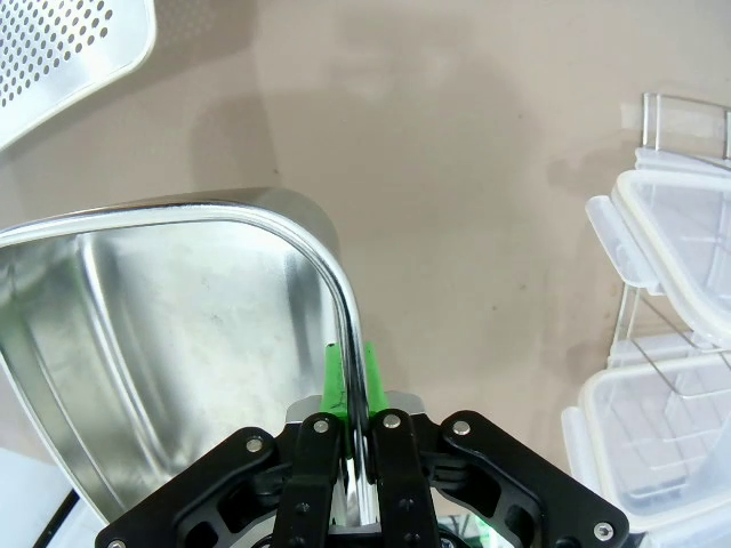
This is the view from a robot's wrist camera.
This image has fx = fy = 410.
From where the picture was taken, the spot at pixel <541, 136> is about 0.248 m away.
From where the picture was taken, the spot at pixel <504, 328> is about 0.313 m away.
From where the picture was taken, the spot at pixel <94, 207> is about 0.301 m away.
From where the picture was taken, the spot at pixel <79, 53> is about 0.227 m away.
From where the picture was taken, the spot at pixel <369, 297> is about 0.312 m away.
